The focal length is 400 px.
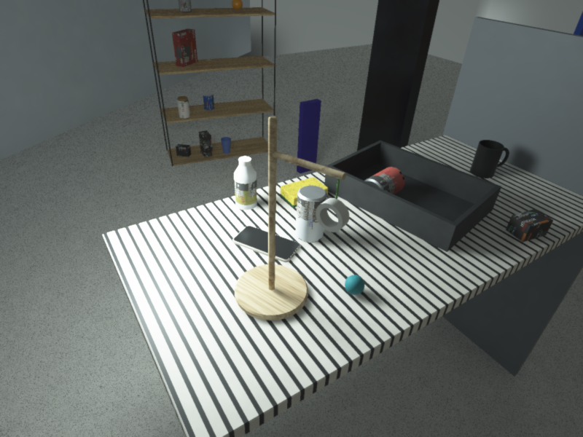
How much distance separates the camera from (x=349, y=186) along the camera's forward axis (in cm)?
106.4

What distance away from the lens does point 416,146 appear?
1405 mm

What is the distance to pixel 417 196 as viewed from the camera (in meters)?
1.120

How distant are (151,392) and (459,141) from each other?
4.735 ft

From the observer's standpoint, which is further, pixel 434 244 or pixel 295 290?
pixel 434 244

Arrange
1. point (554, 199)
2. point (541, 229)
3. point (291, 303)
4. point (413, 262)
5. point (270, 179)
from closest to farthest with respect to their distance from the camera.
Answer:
point (270, 179), point (291, 303), point (413, 262), point (541, 229), point (554, 199)

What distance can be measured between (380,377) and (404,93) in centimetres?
178.3

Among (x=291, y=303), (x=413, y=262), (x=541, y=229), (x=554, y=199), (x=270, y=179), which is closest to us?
(x=270, y=179)

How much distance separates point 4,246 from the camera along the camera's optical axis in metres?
2.075

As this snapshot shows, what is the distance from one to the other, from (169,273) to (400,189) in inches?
25.28

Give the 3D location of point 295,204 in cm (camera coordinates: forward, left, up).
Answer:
(105.1, -1.1, 3.8)

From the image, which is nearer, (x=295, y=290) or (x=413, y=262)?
(x=295, y=290)

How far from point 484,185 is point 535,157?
0.327 metres

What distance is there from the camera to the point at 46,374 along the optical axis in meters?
1.489

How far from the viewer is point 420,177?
1.185 meters

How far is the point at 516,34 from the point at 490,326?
1.060m

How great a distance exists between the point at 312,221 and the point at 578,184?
83.9 centimetres

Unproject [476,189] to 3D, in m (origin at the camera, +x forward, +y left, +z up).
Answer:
(1.076, -0.501, 0.080)

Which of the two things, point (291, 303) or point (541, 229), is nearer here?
point (291, 303)

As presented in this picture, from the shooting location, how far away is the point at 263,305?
75.4 centimetres

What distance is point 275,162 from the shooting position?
627mm

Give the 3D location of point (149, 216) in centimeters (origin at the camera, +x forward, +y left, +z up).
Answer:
(233.8, 83.2, 1.1)

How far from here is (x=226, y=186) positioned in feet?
8.703
